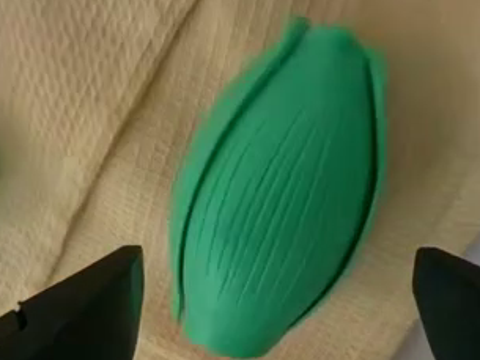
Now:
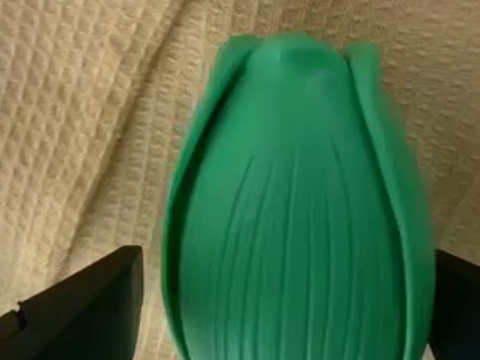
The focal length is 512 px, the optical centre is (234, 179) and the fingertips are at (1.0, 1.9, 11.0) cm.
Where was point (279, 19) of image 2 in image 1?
out of view
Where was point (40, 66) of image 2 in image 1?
[101, 18]
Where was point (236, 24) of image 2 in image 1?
out of view
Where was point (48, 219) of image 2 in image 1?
[89, 138]
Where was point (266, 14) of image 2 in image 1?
out of view
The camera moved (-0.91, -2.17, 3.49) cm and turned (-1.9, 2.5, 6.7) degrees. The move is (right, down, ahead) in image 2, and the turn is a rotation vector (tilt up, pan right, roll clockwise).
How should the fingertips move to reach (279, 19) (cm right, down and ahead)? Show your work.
Same point in image 1: out of view, so can't triangulate
Estimated depth ≈ 9.2 cm
Right of the camera = (x - centre x) * depth / focal length = (279 - 234) * 9.2 / 512 = 0.8 cm
Down from the camera = (y - centre y) * depth / focal length = (19 - 179) * 9.2 / 512 = -2.9 cm
Offset = (right, down, depth) - fingertips = (0.8, -2.9, 9.2) - (1.0, 1.9, 11.0) = (-0.2, -4.8, -1.8) cm
Between the fingers? no
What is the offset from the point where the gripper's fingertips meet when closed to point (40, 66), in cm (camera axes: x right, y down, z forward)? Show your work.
Same point in image 1: (101, 18)
Lens distortion: small
Without the rotation = (101, 18) rotated by (1.9, -2.5, -6.7) degrees = (56, 15)
Disparity in y = 15 - 66 = -51 px
Pixels from centre = 15 - 179 = -164 px
Depth = (focal length * move down - pixels from centre * move ahead) / disparity = (512 * (-2.17) - (-164) * 3.49) / (-51) = (-1111.04 - (-572.36)) / (-51) = -538.68 / (-51) = 10.6 cm
Right of the camera = (x - centre x) * depth / focal length = (40 - 234) * 10.6 / 512 = -4.0 cm
Down from the camera = (y - centre y) * depth / focal length = (66 - 179) * 10.6 / 512 = -2.3 cm
Offset = (right, down, depth) - fingertips = (-4.0, -2.3, 10.6) - (1.0, 1.9, 11.0) = (-5.0, -4.2, -0.4) cm
Between the fingers? no
